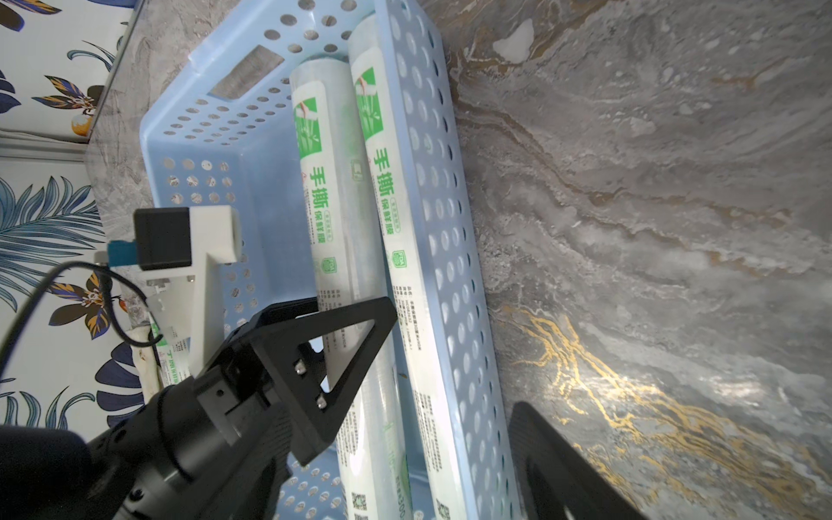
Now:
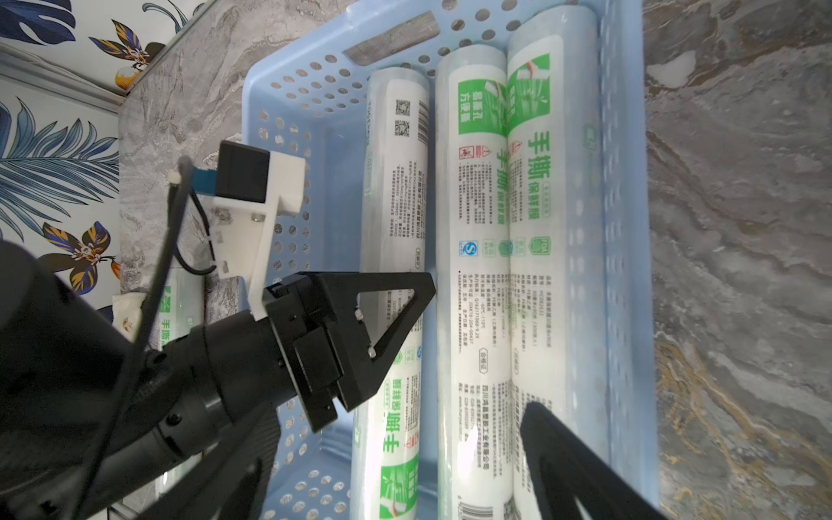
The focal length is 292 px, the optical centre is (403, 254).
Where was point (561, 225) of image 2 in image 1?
[410, 238]
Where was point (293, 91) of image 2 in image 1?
[188, 133]
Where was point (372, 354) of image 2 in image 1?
moved
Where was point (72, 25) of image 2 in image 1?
[12, 91]
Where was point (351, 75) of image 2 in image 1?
[230, 109]
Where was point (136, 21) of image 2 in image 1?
[68, 71]
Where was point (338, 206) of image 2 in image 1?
[268, 227]
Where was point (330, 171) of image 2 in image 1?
[255, 194]
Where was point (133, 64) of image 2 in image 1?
[82, 111]
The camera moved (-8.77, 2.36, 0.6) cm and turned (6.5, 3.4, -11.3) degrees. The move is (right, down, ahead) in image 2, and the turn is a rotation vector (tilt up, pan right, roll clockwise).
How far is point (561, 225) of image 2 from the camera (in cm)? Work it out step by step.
In image 1: (410, 238)
Lens distortion: small
Corrected for the turn = (410, 238) rotated by (-6.5, -3.4, 11.3) degrees = (392, 271)
Shift in x = 392 − 561 = -169 px
Pixels from centre = 392 − 403 = -11 px
Depth = (focal length × move right − pixels from centre × move ahead) / shift = (292 × (-8.77) − (-11) × 0.6) / (-169) = (-2560.84 − (-6.6)) / (-169) = -2554.24 / (-169) = 15.1 cm
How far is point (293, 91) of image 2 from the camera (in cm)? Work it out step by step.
In image 1: (188, 133)
Lens distortion: small, but non-square pixels can throw off triangulation
Depth by eye ≈ 25.1 cm
